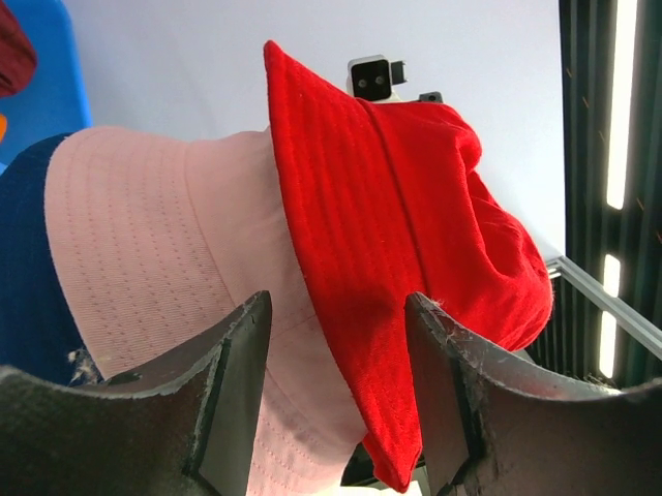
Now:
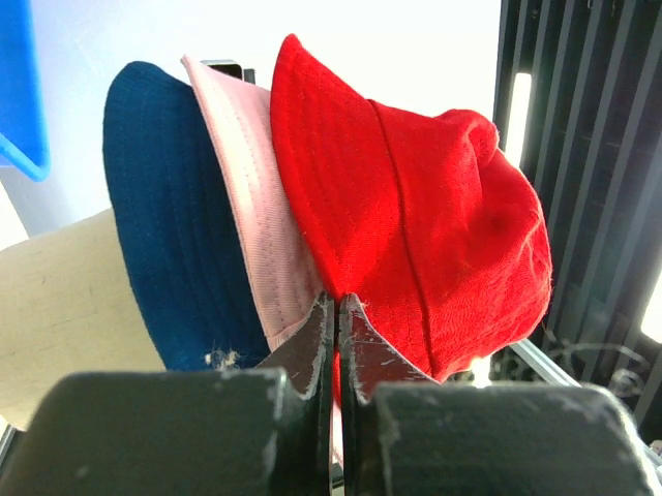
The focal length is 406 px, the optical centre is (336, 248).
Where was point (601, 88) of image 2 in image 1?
out of view
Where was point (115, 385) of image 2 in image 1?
on the gripper
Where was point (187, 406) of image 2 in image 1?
on the gripper
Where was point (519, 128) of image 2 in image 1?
[628, 50]
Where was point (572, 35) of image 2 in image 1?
out of view
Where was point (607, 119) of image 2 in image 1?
out of view
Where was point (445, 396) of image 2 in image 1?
on the gripper
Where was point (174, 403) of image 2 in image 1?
on the gripper
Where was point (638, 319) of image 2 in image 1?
out of view
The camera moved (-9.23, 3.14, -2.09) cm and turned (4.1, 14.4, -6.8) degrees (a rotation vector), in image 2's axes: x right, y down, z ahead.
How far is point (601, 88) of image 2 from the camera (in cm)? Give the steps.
Match in image 1: out of view, so can't triangulate
Estimated depth ≈ 209.2 cm
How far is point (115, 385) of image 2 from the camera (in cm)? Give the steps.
Match in image 1: it moves with the camera, so can't triangulate
Estimated depth ≈ 3.4 cm
